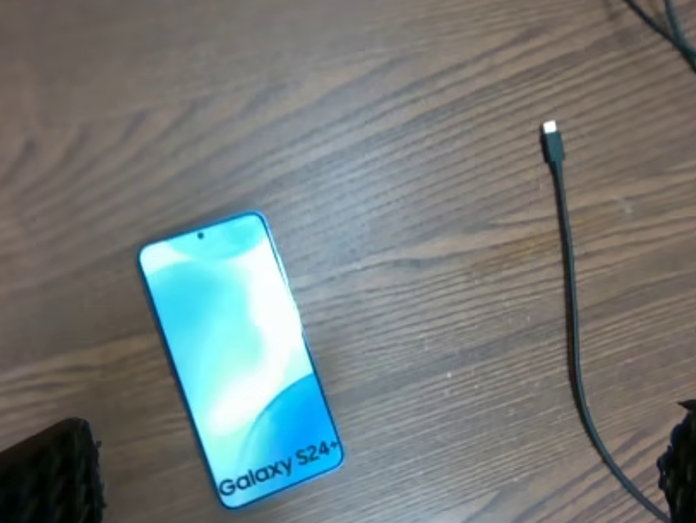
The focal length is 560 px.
- How far must I push the gripper forward so the fingertips line up with the phone seen at column 211, row 268 (cm)?
- 21.0 centimeters.
- Which way is the phone seen at column 211, row 268 from the gripper, left or right?
- Left.
